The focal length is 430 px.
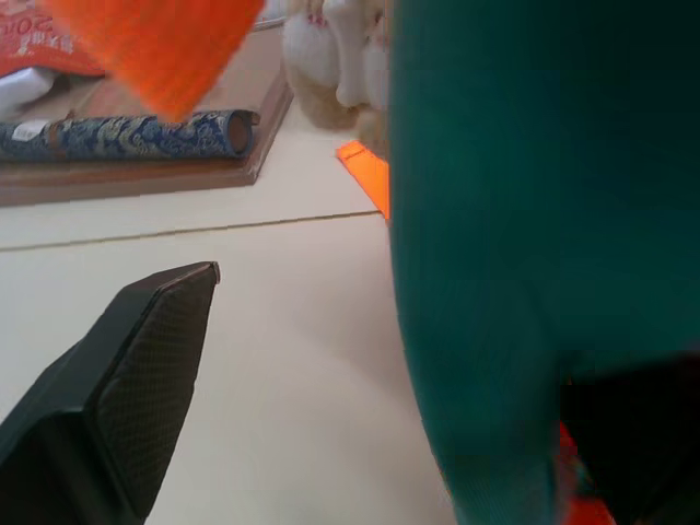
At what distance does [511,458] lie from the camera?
78 mm

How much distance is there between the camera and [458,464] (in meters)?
0.077

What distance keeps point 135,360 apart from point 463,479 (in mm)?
61

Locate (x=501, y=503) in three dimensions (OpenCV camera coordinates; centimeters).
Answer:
(3.1, 4.8, 8.5)

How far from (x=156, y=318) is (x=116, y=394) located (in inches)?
0.55

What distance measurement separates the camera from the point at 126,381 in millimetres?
61

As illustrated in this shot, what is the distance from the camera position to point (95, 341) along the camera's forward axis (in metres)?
0.065

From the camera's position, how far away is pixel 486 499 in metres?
0.083

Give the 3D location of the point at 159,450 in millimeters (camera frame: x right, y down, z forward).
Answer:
(-30, 31, 69)

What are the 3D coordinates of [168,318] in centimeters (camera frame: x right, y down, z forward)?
(-3.0, 1.0, 7.3)

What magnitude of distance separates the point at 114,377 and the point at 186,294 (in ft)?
0.080

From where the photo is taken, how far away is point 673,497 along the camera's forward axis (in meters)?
0.062

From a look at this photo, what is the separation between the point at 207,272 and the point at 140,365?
1.30 inches

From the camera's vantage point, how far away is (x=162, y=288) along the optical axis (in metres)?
0.075

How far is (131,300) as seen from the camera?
7.2cm

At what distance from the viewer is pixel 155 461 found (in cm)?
6.8
